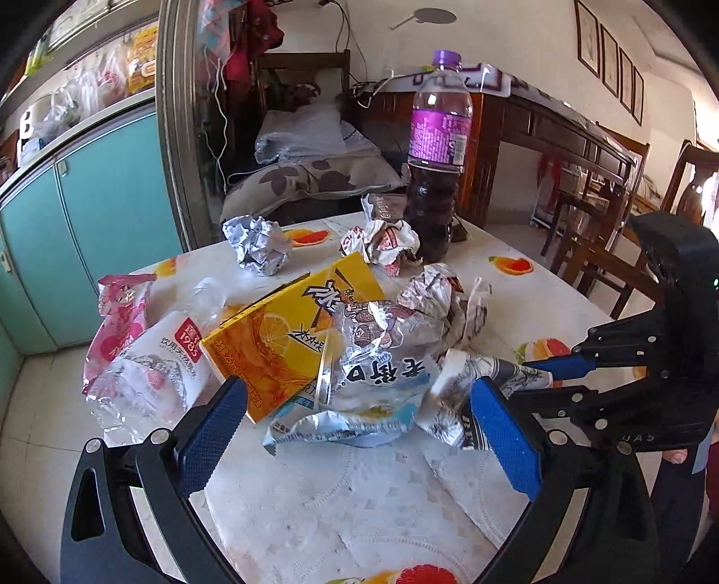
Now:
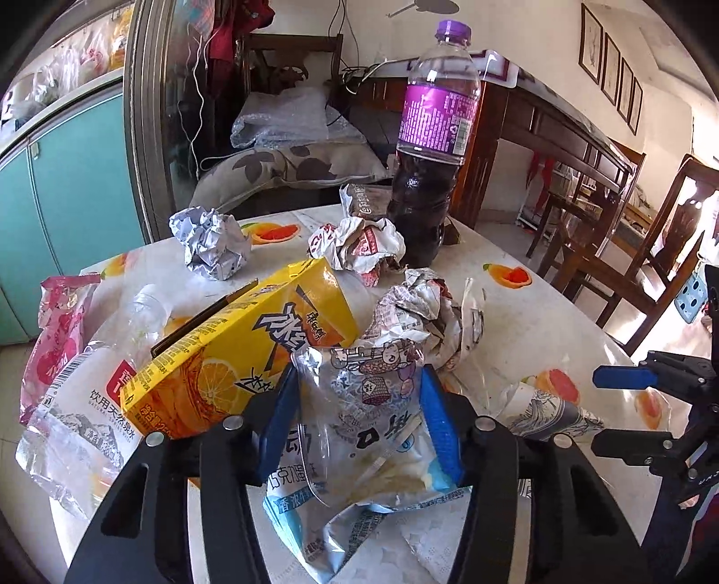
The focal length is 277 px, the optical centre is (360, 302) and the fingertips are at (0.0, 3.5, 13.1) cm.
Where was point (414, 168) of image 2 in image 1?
[423, 178]
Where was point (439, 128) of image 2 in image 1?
[440, 144]
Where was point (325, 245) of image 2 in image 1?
[355, 243]
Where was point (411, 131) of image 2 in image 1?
[418, 148]
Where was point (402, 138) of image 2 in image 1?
[412, 153]
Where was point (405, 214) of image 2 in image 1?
[417, 217]
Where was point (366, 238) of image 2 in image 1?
[388, 236]
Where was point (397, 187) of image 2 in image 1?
[410, 194]
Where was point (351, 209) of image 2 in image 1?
[373, 214]
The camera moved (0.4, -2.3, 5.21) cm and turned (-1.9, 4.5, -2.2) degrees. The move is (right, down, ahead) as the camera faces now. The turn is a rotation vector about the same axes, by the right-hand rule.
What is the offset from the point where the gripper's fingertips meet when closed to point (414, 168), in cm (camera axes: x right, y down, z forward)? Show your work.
Match in image 1: (423, 178)
Lens distortion: too large to triangulate
Estimated depth ≈ 21.6 cm
Right of the camera ≈ 4.7 cm
Down from the camera ≈ -11.6 cm
From the fingertips = (right, down, depth) − fingertips = (4.7, -11.6, 21.6) − (0.0, 3.5, 13.1) = (4.7, -15.1, 8.5) cm
Between the fingers? no
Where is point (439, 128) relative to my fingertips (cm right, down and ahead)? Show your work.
Match in image 1: (440, 144)
Lens distortion: too large to triangulate
Estimated depth ≈ 18.3 cm
Right of the camera ≈ 6.3 cm
Down from the camera ≈ -13.9 cm
From the fingertips = (right, down, depth) − fingertips = (6.3, -13.9, 18.3) − (0.0, 3.5, 13.1) = (6.3, -17.4, 5.2) cm
Between the fingers? no
